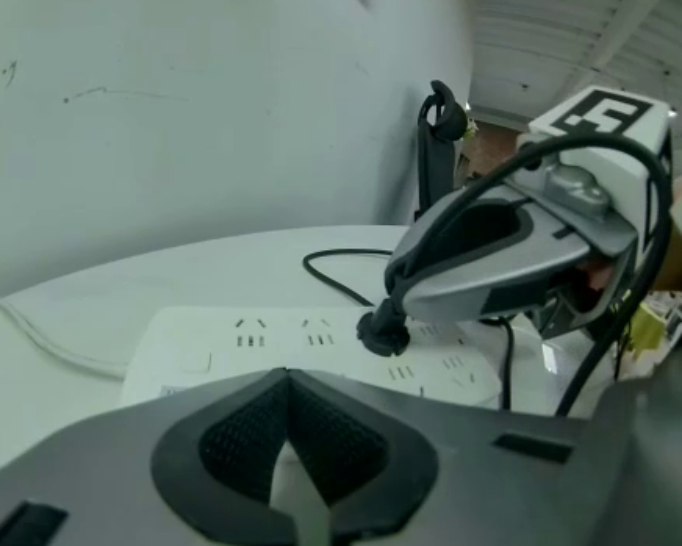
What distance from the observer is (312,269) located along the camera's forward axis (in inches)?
10.43

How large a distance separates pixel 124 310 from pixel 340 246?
279 mm

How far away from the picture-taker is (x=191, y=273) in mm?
217

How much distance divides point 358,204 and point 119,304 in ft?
2.038

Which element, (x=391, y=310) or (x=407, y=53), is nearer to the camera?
(x=391, y=310)

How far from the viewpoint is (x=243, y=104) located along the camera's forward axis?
263 millimetres

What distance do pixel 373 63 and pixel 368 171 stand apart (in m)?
0.285

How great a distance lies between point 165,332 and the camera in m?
0.120

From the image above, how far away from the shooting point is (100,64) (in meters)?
0.102

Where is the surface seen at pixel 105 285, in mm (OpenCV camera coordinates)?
(-231, 18, 163)

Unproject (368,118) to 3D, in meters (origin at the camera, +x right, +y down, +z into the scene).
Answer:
(0.084, -0.389, 0.538)

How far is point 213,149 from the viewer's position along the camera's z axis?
10.17 inches

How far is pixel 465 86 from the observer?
1.458m

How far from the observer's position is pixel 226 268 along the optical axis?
240 millimetres

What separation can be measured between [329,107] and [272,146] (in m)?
0.167

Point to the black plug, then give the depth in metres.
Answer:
(382,327), 0.151 metres

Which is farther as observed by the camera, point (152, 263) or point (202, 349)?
point (152, 263)

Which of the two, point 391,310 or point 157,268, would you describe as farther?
point 157,268
